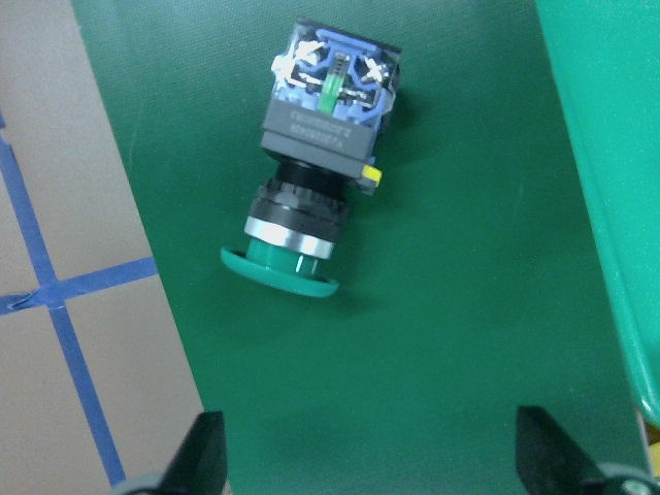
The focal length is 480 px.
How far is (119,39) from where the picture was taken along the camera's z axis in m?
0.16

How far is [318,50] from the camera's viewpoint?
13.7cm

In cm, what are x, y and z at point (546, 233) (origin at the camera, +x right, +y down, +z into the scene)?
(7.2, -0.4, 16.4)

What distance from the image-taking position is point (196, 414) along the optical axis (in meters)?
0.25

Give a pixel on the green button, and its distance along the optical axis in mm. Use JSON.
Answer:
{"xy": [310, 175], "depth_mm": 142}

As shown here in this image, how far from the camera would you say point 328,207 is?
144mm

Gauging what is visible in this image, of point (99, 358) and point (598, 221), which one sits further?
point (99, 358)

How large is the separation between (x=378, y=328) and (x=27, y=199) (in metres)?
0.20

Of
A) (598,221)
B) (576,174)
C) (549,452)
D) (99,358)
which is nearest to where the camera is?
(549,452)

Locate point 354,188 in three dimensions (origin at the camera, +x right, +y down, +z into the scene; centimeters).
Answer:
(0.6, -2.0, 16.6)

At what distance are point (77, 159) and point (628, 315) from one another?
0.898ft

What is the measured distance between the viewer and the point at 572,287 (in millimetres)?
165

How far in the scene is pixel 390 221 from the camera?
0.17m

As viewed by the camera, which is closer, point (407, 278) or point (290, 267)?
point (290, 267)

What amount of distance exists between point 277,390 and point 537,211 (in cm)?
11.2

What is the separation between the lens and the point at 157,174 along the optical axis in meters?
0.17

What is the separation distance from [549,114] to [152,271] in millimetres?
197

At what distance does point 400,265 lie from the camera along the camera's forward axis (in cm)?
16.9

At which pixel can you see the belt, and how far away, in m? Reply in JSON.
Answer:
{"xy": [486, 329], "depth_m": 0.169}
